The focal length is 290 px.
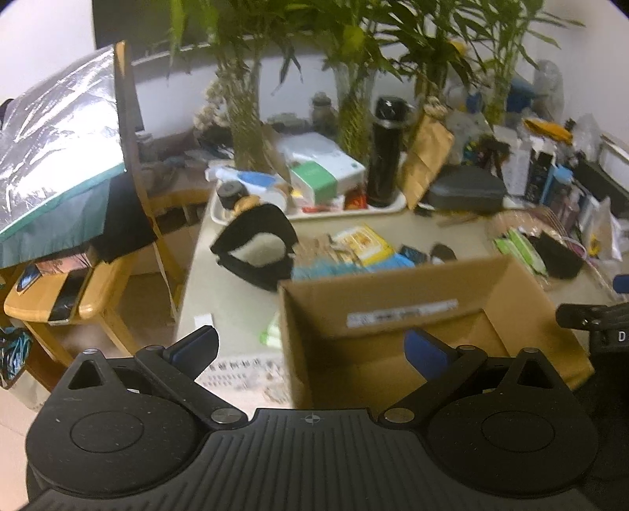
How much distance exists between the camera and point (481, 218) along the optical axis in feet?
1.990

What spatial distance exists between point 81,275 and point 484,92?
4.996ft

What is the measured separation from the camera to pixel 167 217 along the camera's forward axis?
0.985m

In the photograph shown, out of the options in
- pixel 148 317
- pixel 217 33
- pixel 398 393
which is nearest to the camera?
pixel 398 393

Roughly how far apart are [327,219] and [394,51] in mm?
734

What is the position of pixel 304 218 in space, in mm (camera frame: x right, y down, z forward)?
(-15, -89, 597)

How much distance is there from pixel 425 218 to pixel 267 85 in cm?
85.7

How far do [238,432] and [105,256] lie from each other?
2.187 ft

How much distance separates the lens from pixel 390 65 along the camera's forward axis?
0.481 metres

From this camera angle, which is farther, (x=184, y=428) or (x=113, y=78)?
(x=113, y=78)

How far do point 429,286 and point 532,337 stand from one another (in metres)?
0.136

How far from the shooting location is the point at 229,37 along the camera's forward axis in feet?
1.488

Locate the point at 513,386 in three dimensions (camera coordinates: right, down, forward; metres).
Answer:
(0.056, 0.035, 0.062)

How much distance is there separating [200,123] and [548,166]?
0.814 m

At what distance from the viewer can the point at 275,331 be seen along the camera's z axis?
40.0 centimetres

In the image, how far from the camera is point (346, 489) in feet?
0.128

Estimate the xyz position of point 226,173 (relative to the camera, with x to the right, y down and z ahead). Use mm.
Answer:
(-212, -218, 674)

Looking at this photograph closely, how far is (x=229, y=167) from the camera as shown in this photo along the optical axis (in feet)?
2.346

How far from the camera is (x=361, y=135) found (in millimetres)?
644

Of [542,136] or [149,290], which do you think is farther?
[149,290]

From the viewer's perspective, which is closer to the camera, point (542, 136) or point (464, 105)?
point (542, 136)

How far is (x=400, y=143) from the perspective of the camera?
0.531m

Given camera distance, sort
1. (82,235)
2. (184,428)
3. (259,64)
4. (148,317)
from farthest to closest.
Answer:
1. (148,317)
2. (259,64)
3. (82,235)
4. (184,428)
